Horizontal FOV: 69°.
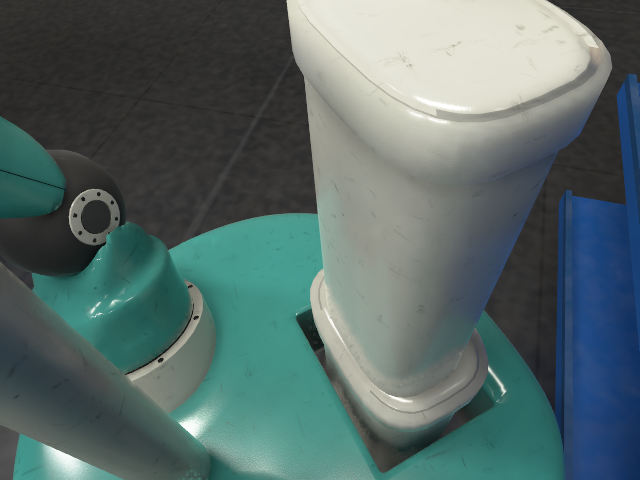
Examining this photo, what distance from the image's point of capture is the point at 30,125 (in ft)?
6.971

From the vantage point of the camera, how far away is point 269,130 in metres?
2.005

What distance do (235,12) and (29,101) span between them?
116.8 centimetres

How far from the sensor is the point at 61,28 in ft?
8.618

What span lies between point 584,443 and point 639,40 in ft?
7.073

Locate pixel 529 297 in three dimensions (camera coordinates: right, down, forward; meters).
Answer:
(0.657, 0.180, 1.461)

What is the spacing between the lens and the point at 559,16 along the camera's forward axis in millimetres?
183

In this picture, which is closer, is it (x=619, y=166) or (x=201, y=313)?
(x=201, y=313)

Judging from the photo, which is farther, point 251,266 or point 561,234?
point 561,234

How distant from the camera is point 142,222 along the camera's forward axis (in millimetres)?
1741

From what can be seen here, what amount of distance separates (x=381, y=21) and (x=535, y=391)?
41.1 centimetres

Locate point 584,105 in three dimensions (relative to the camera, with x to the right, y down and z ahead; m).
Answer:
(0.091, -0.047, 0.161)

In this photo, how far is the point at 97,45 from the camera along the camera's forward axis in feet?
8.192

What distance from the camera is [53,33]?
2599mm

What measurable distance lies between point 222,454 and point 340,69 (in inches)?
15.13

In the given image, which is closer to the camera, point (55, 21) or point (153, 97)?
point (153, 97)

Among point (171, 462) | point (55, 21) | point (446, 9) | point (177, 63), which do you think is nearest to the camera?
point (446, 9)

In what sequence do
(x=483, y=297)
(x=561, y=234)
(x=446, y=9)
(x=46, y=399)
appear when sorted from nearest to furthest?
(x=446, y=9) < (x=46, y=399) < (x=483, y=297) < (x=561, y=234)

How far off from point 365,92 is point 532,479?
40.0cm

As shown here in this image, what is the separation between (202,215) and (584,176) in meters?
1.436

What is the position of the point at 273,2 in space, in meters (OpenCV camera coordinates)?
(-0.265, -1.353, 2.656)

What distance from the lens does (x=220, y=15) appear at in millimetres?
2606

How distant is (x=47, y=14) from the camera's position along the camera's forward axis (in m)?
2.733
